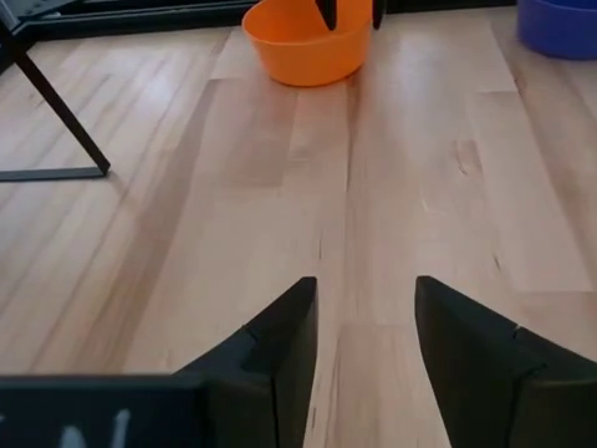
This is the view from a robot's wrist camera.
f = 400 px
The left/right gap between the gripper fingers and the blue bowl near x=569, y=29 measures 18.5 centimetres to the right.
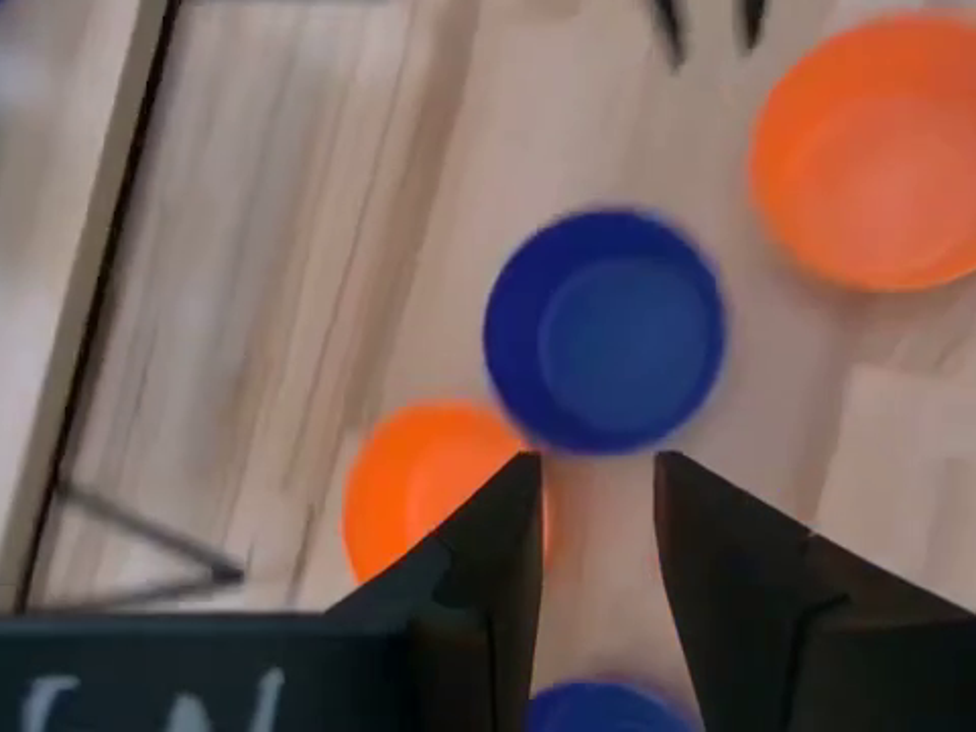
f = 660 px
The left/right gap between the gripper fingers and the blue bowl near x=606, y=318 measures 2.4 centimetres to the right.
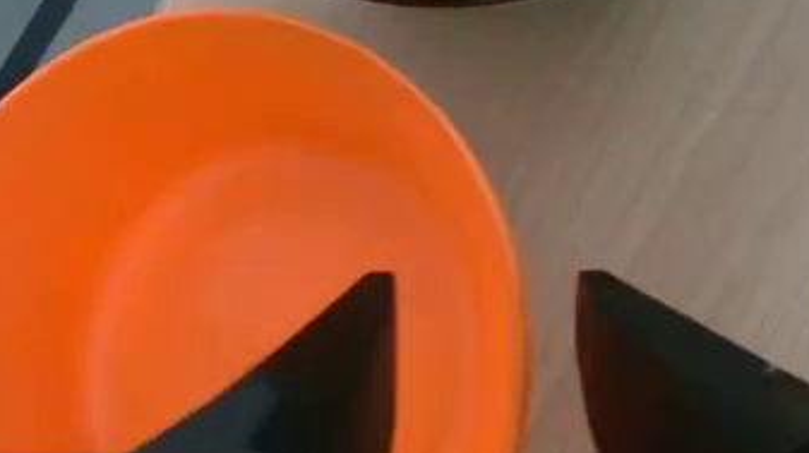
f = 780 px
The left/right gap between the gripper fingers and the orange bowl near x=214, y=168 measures 5.6 centimetres to the left.
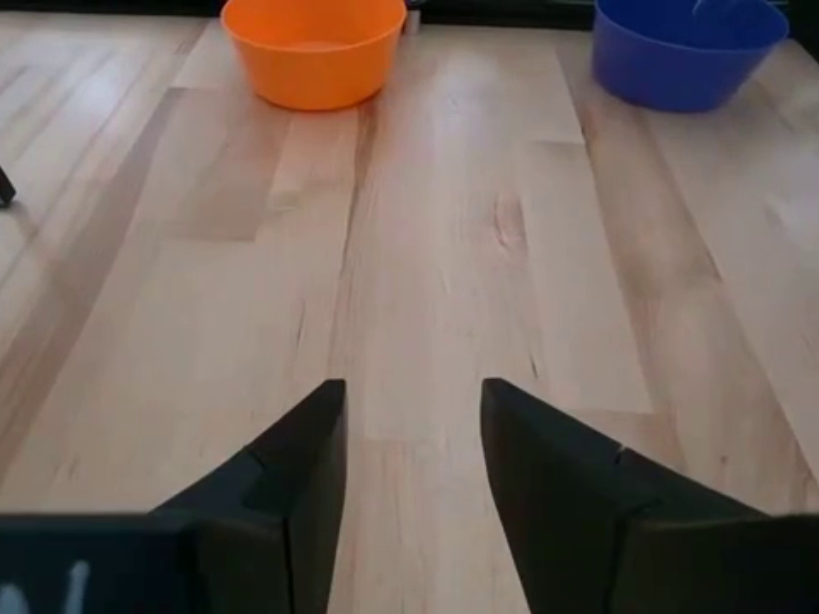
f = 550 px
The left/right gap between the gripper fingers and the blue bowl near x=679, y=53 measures 17.7 centimetres to the right.
